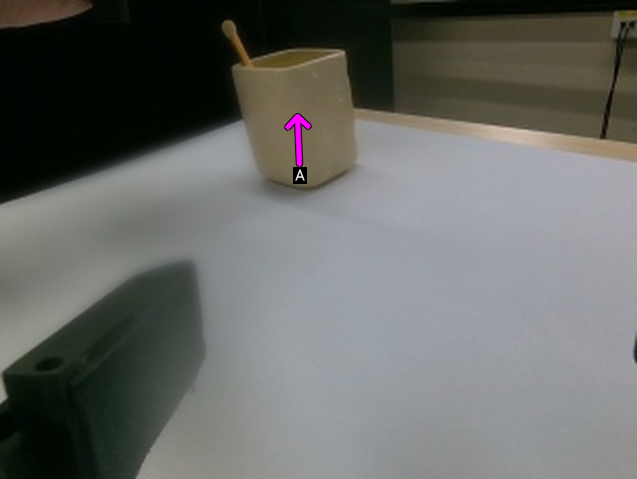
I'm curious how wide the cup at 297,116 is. around 9.8 centimetres
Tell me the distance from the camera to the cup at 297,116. around 37.6 centimetres
